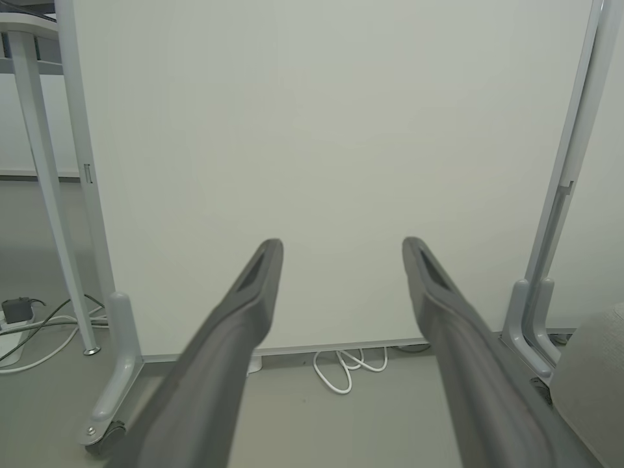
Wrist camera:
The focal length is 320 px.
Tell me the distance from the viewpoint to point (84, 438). 60.3cm.
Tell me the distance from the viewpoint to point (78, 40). 54.6cm.
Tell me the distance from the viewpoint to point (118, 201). 64.5cm.
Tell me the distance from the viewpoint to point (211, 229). 67.1cm.
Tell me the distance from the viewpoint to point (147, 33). 54.5cm.
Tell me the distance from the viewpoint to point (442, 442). 61.8cm.
